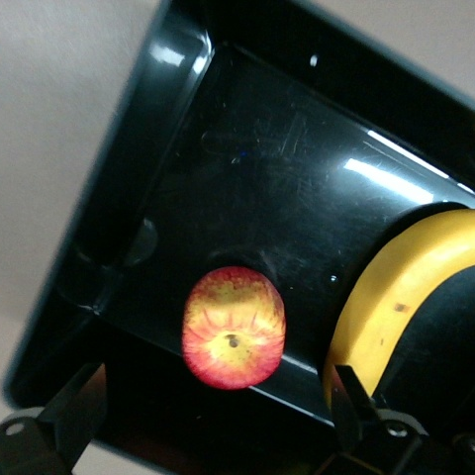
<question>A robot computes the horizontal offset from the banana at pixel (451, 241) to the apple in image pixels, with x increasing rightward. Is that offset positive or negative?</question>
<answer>negative</answer>
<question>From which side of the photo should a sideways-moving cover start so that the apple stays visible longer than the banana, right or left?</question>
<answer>right</answer>
